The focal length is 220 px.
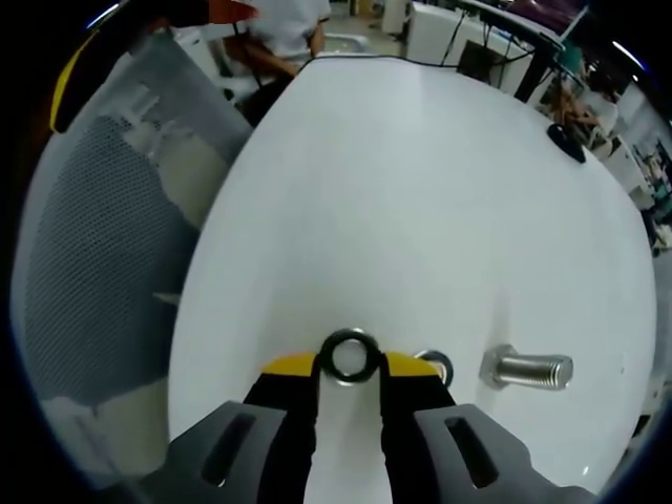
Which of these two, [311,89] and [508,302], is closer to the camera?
[508,302]

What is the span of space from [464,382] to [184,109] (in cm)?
31.0

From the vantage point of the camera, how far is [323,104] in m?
0.201

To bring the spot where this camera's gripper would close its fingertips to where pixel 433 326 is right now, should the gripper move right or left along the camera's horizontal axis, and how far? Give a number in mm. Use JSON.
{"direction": "right", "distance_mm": 52}

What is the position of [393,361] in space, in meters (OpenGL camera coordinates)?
(0.022, -0.047, -0.091)

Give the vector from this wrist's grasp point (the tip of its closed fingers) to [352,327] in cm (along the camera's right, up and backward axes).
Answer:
(0.1, 1.9, -0.4)

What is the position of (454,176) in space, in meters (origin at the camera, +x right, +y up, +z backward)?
(0.095, 0.069, -0.166)

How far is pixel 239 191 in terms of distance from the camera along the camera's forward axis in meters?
0.163

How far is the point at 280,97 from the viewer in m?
0.211

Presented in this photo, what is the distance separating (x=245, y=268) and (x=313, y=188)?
7.7cm

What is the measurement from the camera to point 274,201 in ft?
0.522

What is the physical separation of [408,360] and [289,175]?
154mm

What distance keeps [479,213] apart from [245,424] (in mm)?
196

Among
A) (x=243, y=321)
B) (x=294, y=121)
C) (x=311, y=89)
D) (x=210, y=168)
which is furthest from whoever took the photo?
(x=210, y=168)

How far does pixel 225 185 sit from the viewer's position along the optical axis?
0.167 meters

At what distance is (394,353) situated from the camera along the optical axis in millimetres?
99

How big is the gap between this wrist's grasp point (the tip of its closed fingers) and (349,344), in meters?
0.009

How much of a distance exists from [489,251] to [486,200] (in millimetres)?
49

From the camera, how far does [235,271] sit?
0.465 ft

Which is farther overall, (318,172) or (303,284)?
(318,172)

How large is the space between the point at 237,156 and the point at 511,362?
271 mm

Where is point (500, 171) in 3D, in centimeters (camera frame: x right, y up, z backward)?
(15.7, 8.6, -17.1)

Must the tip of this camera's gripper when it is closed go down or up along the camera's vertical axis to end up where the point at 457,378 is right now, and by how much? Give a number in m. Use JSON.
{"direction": "down", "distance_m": 0.018}

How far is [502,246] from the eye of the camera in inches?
5.71

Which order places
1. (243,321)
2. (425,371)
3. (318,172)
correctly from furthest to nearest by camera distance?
1. (318,172)
2. (243,321)
3. (425,371)

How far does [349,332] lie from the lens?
126 mm

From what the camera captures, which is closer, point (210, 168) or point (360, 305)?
point (360, 305)
